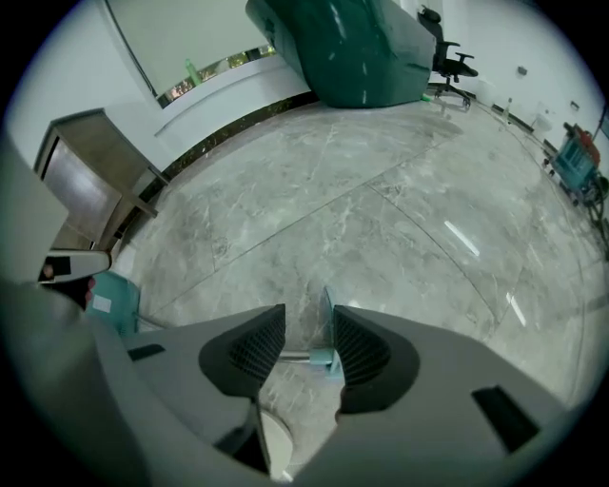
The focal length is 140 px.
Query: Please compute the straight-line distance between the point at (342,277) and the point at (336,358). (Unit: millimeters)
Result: 118
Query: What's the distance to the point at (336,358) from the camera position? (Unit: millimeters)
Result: 151
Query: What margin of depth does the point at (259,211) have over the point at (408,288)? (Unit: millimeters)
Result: 156
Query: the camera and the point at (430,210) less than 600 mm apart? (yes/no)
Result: yes
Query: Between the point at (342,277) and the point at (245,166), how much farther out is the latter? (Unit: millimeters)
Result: 280
